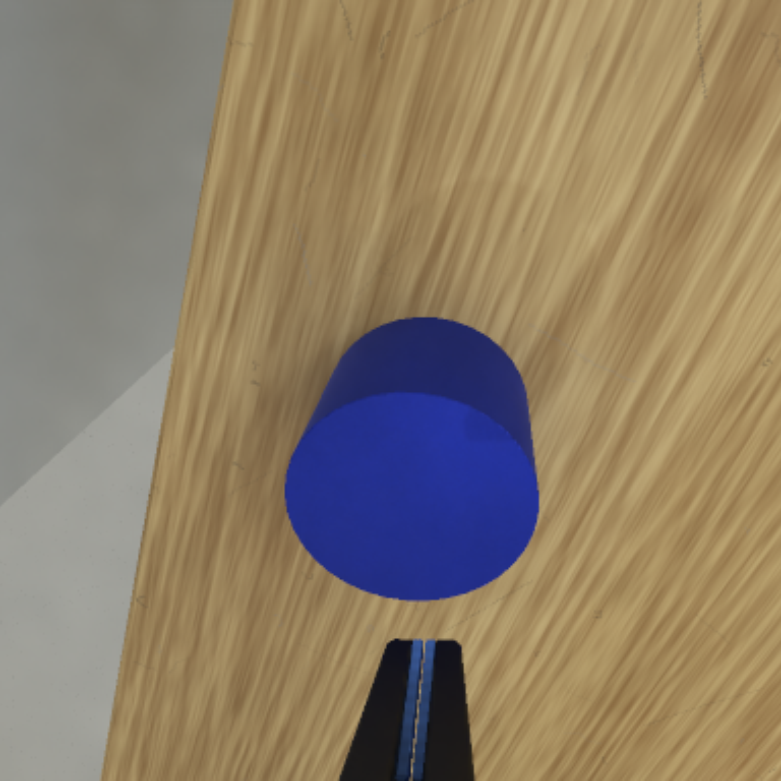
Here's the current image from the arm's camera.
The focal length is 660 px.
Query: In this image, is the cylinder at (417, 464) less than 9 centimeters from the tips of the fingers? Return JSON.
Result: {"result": true}
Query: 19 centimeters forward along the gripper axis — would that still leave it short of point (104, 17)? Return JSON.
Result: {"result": true}
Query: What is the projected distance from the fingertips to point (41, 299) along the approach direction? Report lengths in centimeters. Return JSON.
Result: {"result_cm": 30.5}
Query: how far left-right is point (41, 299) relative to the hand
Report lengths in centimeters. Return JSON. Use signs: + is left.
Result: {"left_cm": 26.9}
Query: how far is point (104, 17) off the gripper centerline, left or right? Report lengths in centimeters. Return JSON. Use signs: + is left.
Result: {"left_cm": 21.1}
